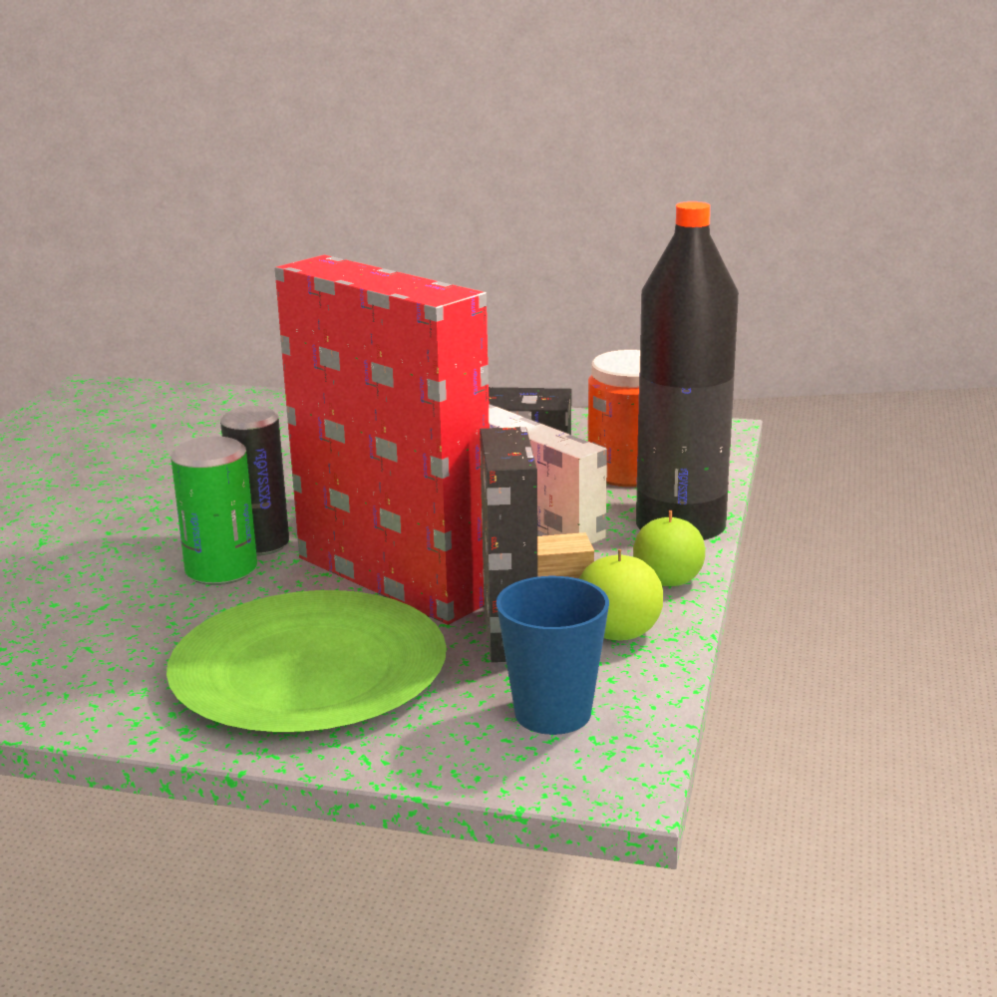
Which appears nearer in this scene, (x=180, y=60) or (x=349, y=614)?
(x=349, y=614)

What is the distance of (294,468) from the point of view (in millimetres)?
1263

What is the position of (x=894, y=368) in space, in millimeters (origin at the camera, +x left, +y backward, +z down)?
(-1103, -3864, -362)

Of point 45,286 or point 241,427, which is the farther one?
point 45,286

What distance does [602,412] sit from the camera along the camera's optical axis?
141.7cm

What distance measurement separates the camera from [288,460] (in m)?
1.529

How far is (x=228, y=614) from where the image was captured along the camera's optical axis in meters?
1.176

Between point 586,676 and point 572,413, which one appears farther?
point 572,413

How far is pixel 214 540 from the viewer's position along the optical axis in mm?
1234

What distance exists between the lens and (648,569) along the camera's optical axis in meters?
1.135

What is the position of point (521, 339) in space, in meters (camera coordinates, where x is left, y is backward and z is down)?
(-0.063, -3.737, -0.428)

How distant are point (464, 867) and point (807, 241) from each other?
2.237 meters

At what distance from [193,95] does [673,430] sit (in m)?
2.500

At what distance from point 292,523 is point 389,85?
2320 millimetres

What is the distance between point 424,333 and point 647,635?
0.313 metres

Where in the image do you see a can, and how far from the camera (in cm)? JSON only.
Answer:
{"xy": [262, 473], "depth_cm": 127.5}

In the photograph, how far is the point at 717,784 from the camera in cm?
221.9

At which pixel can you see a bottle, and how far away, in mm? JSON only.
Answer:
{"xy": [687, 380], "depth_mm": 1255}

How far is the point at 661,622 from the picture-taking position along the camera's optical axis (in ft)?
3.867
